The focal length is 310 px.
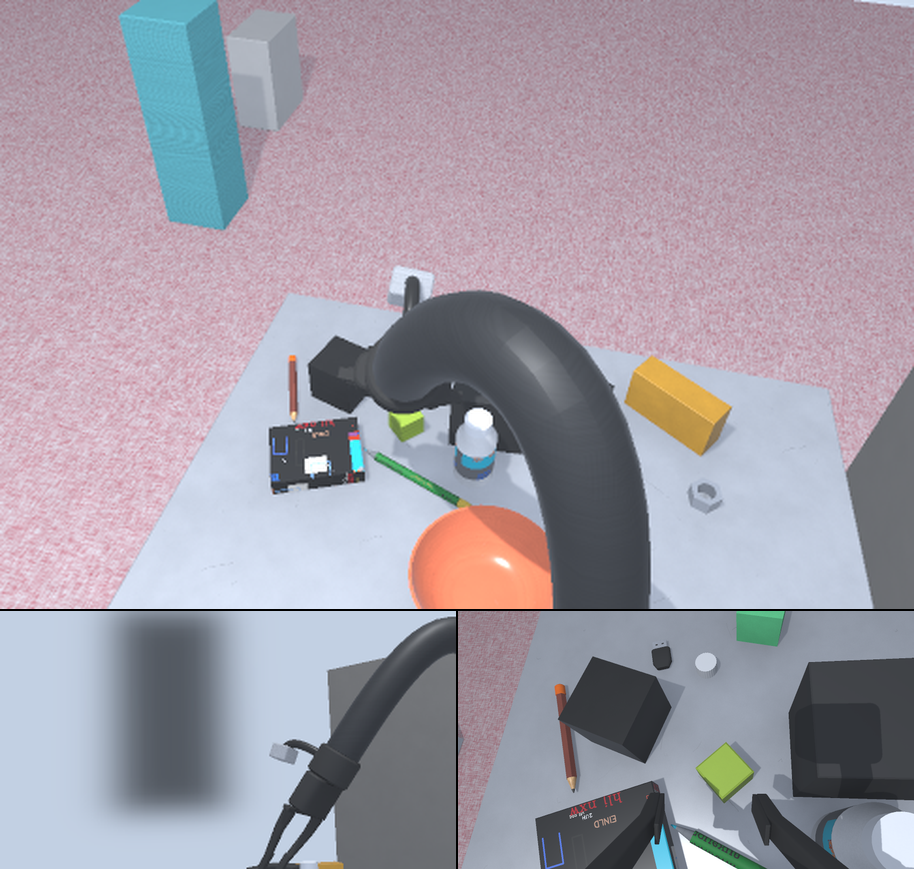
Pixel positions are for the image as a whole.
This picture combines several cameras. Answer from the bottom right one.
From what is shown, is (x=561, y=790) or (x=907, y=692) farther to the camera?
(x=561, y=790)

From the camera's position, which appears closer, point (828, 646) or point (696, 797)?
point (696, 797)

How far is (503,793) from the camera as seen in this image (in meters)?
0.29

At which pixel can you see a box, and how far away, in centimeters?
(598, 829), 23.9 centimeters

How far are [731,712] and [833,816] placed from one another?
0.12 meters

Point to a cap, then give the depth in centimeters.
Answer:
(706, 665), 27.7 centimeters

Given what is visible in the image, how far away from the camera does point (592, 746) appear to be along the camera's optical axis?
286 millimetres

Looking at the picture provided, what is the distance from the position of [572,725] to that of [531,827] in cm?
11.0

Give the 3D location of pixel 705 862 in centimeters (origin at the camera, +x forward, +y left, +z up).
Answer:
(23.9, -1.5, -9.5)

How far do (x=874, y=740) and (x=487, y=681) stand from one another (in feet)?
5.59

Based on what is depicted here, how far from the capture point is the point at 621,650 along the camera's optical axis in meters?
0.31

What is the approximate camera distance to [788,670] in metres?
0.28

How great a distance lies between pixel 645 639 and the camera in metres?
0.31

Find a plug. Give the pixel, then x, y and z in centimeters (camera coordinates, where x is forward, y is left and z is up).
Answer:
(661, 654), at (29.5, 2.4, 8.2)

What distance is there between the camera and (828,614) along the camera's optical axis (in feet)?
0.94

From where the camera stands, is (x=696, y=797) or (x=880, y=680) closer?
(x=880, y=680)

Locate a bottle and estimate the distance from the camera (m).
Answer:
(868, 836), 0.148 m

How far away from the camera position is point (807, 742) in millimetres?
192

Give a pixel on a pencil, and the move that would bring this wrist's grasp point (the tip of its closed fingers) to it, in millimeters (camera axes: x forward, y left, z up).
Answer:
(566,739), offset (118, 122, 34)

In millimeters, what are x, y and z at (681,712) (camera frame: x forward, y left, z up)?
(281, 4, 25)

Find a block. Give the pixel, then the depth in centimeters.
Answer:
(725,772), 22.7 centimeters

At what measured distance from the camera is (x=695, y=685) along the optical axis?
0.943ft

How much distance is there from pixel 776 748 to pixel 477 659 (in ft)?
5.67
